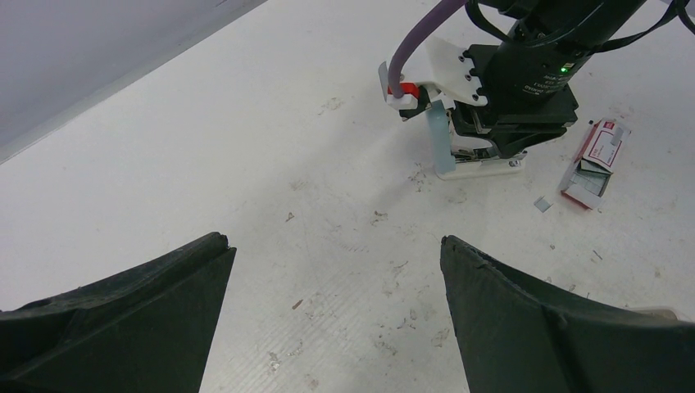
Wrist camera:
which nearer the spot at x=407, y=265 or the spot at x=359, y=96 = spot at x=407, y=265
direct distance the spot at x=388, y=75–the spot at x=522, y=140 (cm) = 15.3
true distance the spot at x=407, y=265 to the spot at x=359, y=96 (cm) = 22.6
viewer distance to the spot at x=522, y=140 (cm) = 32.2
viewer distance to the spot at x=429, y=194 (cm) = 40.0
